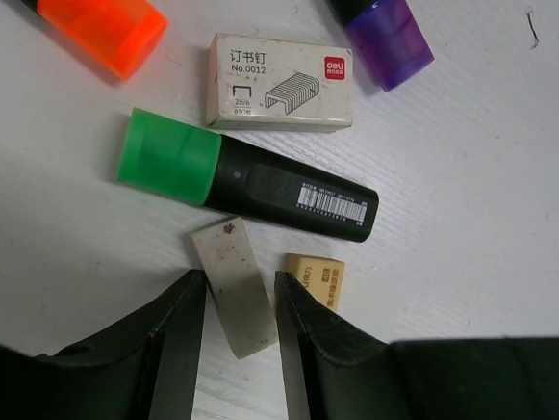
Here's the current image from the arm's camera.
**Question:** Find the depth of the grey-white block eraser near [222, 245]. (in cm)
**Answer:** 14.3 cm

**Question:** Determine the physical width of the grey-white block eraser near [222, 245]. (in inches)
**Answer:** 0.8 in

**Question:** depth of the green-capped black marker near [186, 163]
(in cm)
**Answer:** 12.9 cm

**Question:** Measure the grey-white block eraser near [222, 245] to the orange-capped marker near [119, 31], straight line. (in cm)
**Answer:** 7.9 cm

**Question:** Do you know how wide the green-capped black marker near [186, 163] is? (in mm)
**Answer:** 26 mm

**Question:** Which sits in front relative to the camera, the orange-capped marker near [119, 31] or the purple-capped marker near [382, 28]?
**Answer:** The orange-capped marker

